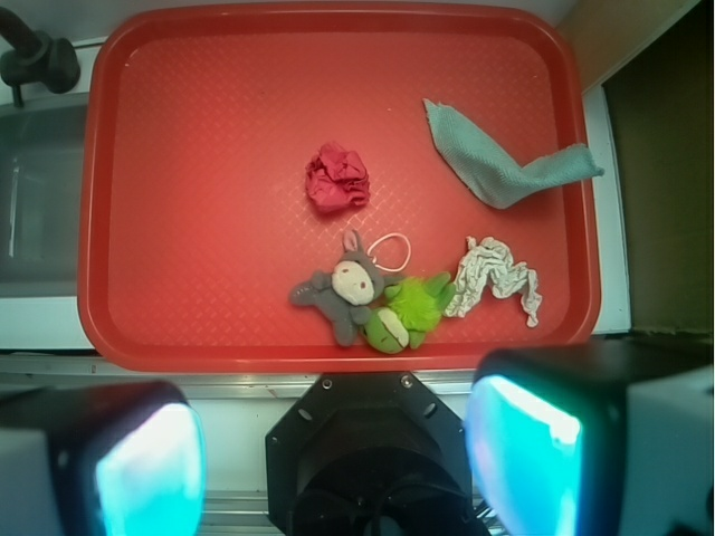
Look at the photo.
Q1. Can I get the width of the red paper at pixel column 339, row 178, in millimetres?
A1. It measures about 46 mm.

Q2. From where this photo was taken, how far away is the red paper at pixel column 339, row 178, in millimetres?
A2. Approximately 261 mm.

